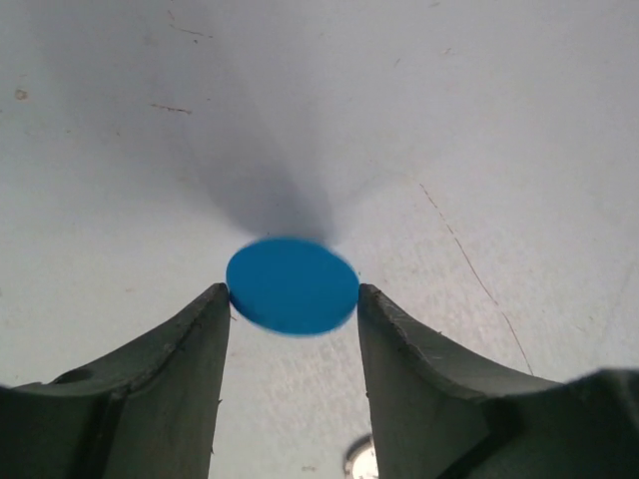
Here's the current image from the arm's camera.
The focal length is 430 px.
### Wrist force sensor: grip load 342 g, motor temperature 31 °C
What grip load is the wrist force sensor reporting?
The wrist force sensor reports a grip load of 342 g.

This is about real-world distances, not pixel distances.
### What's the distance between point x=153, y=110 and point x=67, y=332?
10.8 cm

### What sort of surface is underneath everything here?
A scuffed, whitish surface

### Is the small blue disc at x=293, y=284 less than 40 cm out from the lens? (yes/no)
yes

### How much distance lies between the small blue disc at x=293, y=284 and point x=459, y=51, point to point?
10.7 cm

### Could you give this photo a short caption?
Gripper fingers at a blue oval object

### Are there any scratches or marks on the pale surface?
Yes, several.

